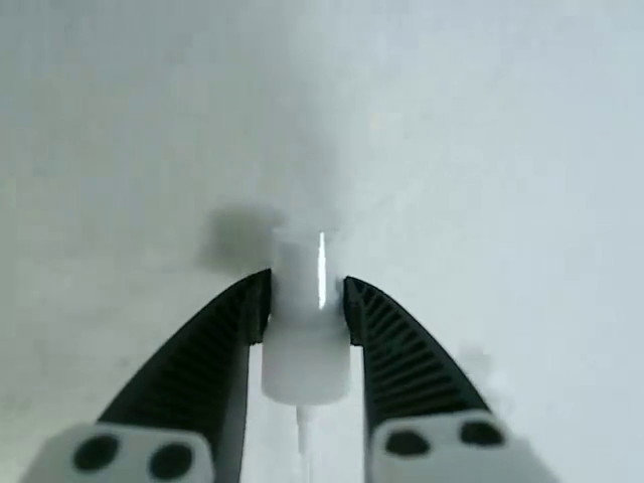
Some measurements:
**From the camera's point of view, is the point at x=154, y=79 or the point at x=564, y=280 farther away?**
The point at x=564, y=280, by depth.

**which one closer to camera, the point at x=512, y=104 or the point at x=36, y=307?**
The point at x=36, y=307, by the look of it.

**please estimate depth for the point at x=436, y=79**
About 0.14 m.

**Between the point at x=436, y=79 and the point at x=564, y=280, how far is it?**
Just about 0.10 m.

